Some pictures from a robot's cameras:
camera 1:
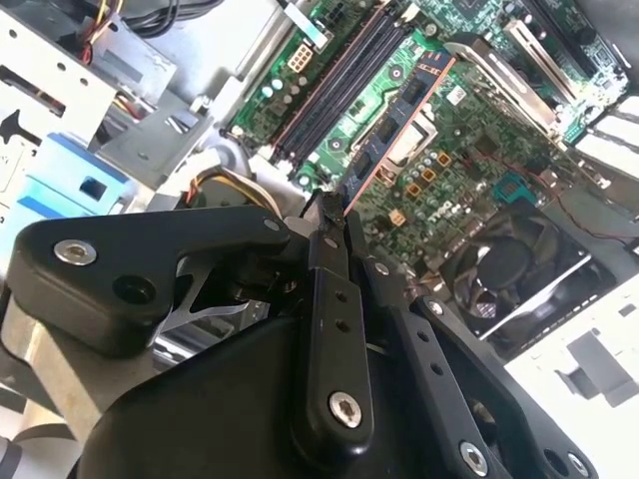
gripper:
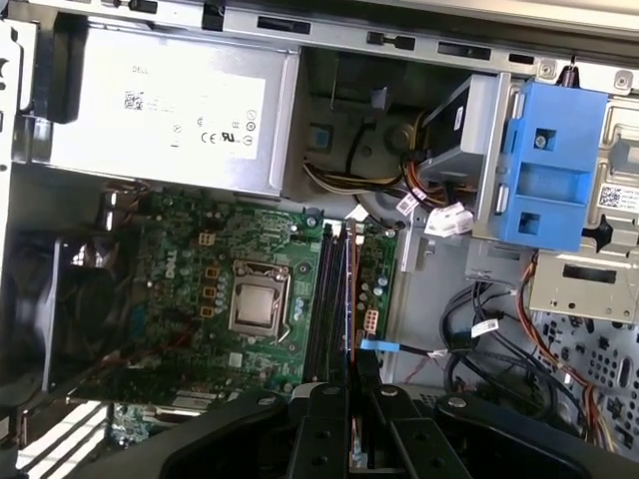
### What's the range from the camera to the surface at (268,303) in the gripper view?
approx. 14.1 inches

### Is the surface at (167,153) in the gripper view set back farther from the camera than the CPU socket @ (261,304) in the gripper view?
no

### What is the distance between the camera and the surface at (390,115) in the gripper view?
approx. 14.1 inches

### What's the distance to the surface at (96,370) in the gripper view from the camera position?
approx. 13.2 inches

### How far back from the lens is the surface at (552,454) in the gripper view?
approx. 3.3 inches

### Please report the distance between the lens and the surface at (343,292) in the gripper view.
approx. 14.0 inches

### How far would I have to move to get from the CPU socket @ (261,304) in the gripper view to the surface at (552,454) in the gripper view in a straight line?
approx. 11.6 inches

